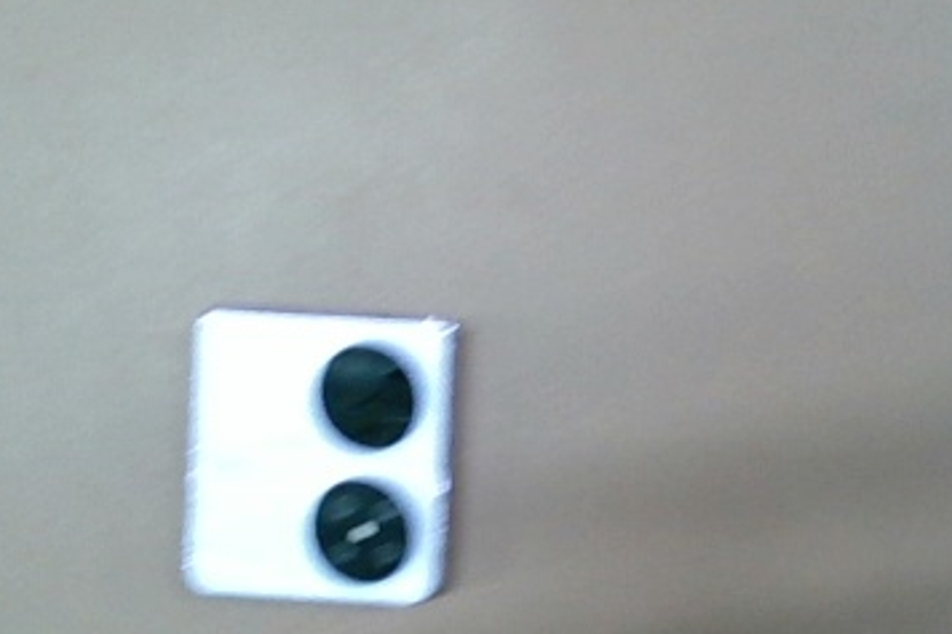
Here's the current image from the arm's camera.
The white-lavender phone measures 7.9 cm across.
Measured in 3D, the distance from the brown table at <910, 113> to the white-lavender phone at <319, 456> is 21.1 cm.
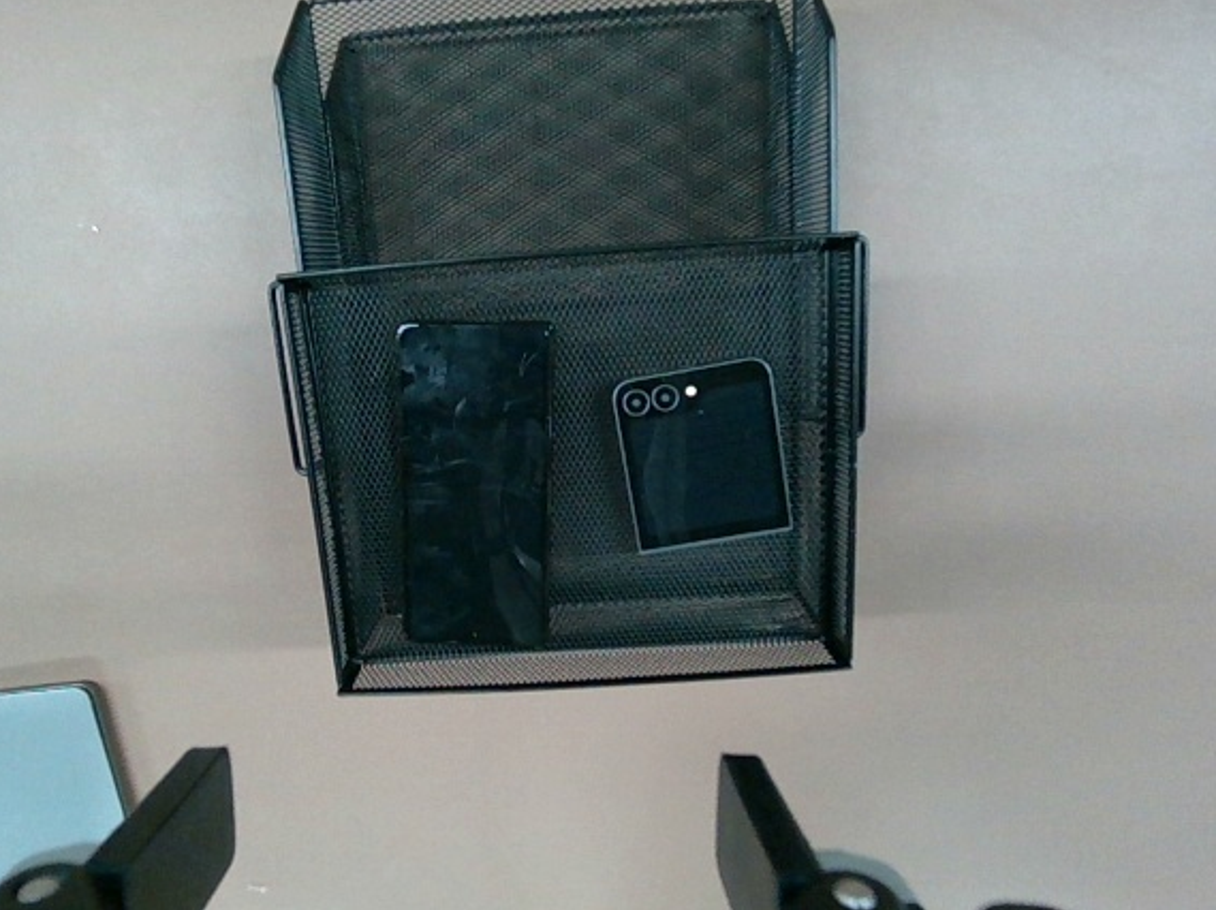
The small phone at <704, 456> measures 7.1 cm across.
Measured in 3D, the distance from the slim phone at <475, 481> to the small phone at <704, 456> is 10.6 cm.
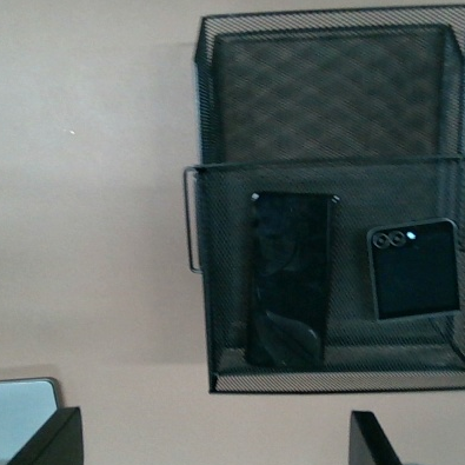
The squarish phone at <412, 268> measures 6.9 cm across.
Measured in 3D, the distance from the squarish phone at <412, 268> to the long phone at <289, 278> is 10.3 cm.
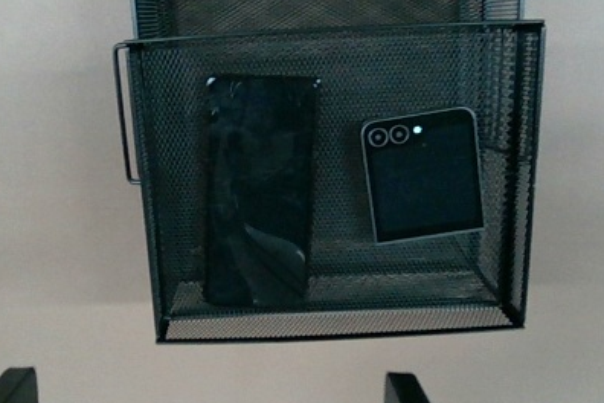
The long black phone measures 6.7 cm across.
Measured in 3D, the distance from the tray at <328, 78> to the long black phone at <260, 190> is 8.3 cm.
